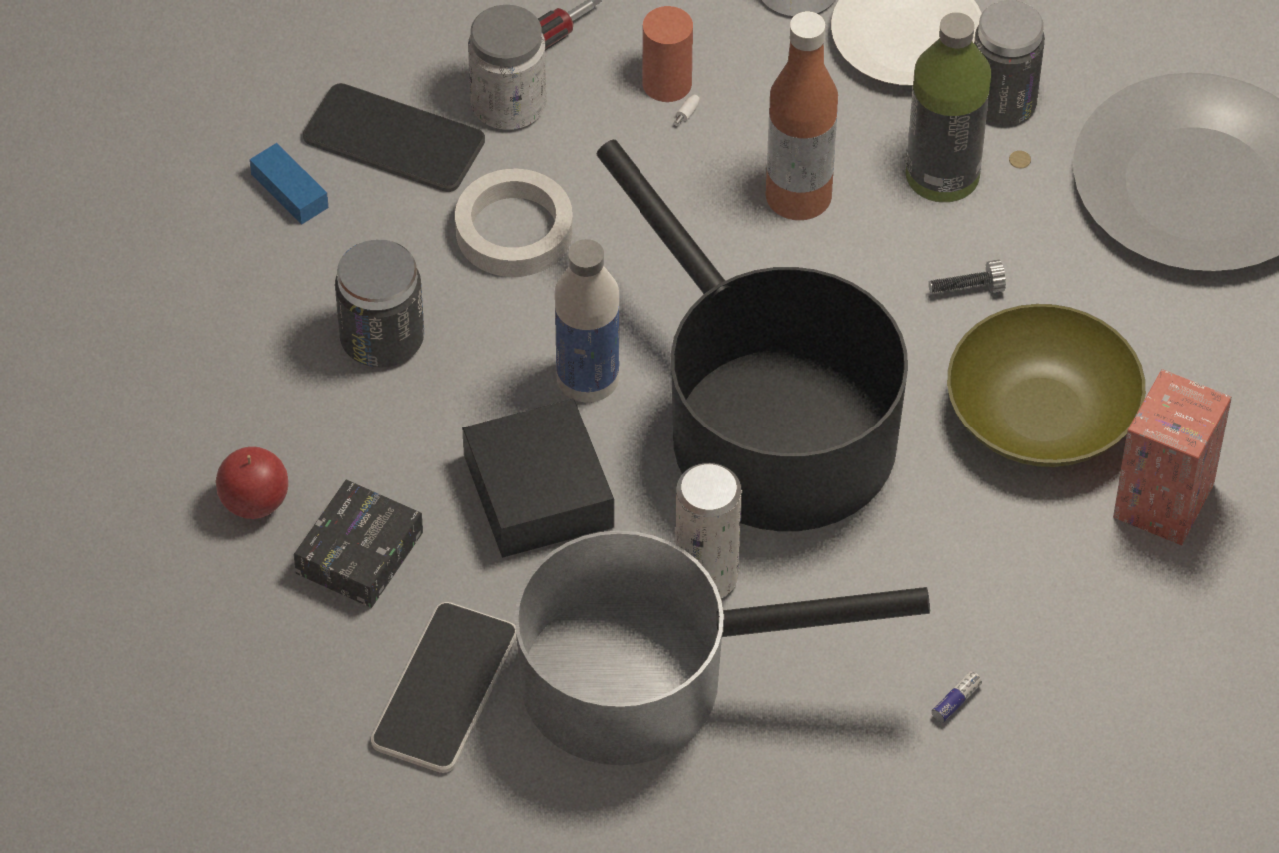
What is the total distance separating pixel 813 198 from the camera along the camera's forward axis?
3.698 m

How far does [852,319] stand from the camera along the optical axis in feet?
11.697

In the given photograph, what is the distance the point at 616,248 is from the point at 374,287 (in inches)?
10.15

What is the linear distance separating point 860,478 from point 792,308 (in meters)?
0.181

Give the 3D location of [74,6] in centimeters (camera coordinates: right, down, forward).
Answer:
(-52.8, -39.2, 386.7)

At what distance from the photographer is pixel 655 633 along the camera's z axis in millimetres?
3457

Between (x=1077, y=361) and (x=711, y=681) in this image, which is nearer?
(x=711, y=681)

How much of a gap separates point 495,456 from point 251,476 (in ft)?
0.679

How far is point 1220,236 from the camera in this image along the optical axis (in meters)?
3.705

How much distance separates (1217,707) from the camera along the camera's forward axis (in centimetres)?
342.0

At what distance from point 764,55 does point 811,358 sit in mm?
354

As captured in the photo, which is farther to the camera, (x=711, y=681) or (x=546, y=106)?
(x=546, y=106)

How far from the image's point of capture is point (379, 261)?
3.568 metres

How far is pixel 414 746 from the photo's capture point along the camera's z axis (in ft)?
11.113

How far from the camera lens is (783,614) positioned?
3.350m

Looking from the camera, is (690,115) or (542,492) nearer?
(542,492)

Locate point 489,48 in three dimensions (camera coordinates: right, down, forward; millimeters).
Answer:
(-134, -338, 3701)
